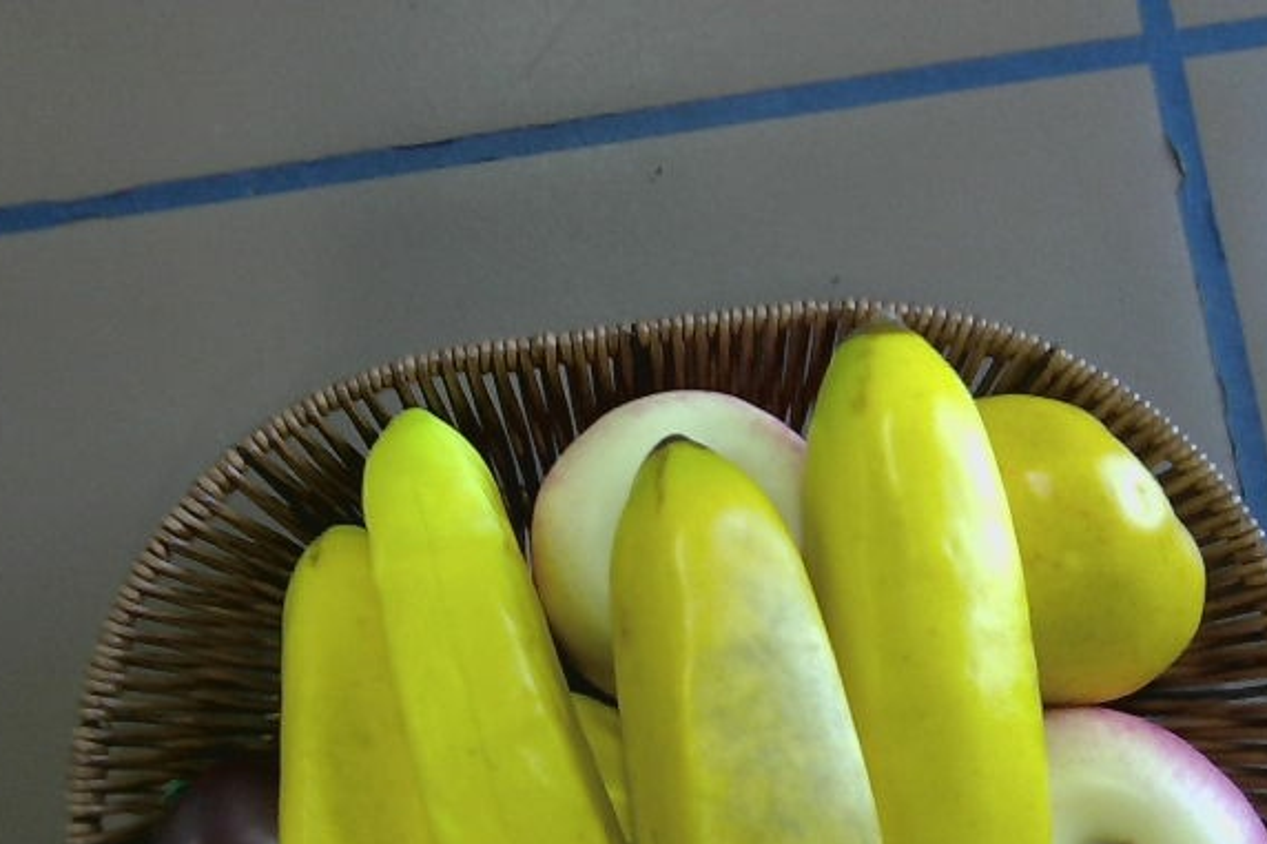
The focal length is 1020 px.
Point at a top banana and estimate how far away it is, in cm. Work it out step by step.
Position in the image: (911, 548)
Edge pixels: (854, 710), (1036, 672)
Size in the image = √((1036 - 854)² + (710 - 672)²) = 186 px
Real size ≈ 3.5 cm
Depth = focal length · real size / size in the image = 1020 · 3.5 / 186 = 19.2 cm
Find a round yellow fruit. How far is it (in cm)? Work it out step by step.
Position in the image: (1113, 565)
Edge pixels: (1073, 405), (1136, 689)
Size in the image = √((1136 - 1073)² + (689 - 405)²) = 291 px
Real size ≈ 6.6 cm
Depth = focal length · real size / size in the image = 1020 · 6.6 / 291 = 23.1 cm
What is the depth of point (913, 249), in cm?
31.1
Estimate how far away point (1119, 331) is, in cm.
30.4
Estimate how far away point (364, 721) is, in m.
0.229
